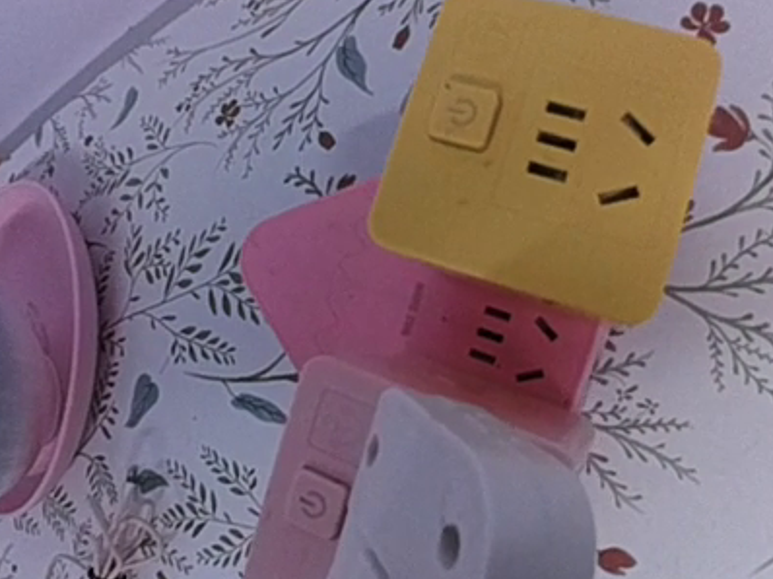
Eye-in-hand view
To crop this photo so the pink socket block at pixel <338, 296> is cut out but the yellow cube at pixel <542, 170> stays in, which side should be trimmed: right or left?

Left

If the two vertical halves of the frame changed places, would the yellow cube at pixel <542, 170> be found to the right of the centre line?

No

